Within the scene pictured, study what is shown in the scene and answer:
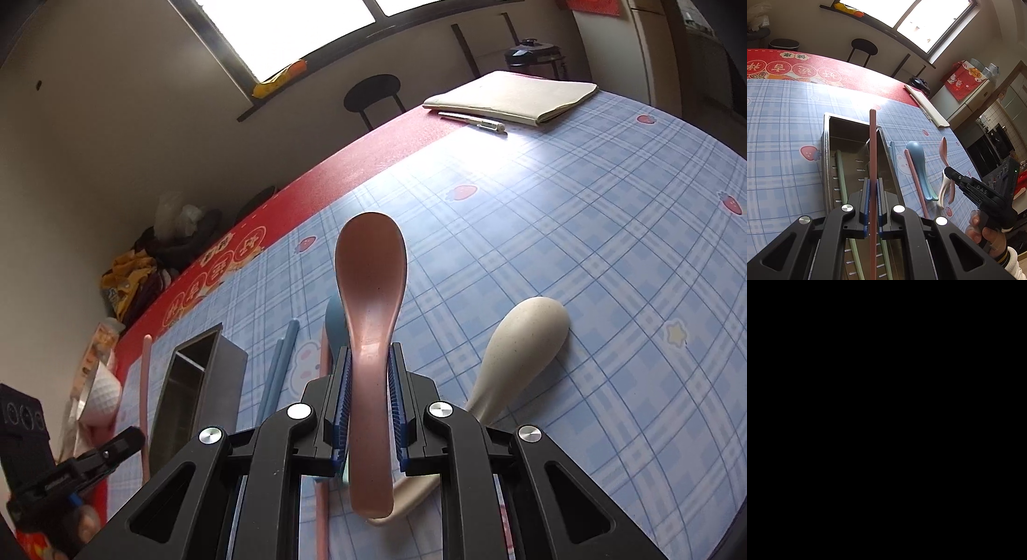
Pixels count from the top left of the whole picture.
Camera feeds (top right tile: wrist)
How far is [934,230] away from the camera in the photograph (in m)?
0.063

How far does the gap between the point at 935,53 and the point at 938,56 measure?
7.6cm

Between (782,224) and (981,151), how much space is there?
3.884 meters

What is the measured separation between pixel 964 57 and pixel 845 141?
2.356 metres

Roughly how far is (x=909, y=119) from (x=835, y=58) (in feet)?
3.331

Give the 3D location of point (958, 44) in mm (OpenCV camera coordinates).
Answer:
(1039, -1333, 1417)

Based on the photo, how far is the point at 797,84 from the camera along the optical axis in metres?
0.234

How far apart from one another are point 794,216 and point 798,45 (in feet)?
3.376

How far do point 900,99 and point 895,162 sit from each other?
0.298 meters

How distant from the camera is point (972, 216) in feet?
0.619

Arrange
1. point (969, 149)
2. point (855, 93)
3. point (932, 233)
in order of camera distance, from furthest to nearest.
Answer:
point (969, 149) → point (855, 93) → point (932, 233)

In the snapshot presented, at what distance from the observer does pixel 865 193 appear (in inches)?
3.65

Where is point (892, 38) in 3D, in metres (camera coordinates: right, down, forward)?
(0.079, -0.990, 1.090)

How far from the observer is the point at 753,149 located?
11.5 centimetres

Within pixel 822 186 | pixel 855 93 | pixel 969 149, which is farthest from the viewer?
pixel 969 149

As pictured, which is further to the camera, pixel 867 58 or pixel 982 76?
pixel 982 76

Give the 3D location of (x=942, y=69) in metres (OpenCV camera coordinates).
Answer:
(0.843, -1.029, 1.739)

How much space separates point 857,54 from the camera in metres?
1.060

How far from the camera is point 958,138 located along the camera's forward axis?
3445 mm

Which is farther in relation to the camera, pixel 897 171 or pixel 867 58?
pixel 867 58

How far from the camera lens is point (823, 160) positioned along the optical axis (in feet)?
0.445

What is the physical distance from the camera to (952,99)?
173.5 centimetres

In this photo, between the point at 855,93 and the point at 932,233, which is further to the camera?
the point at 855,93
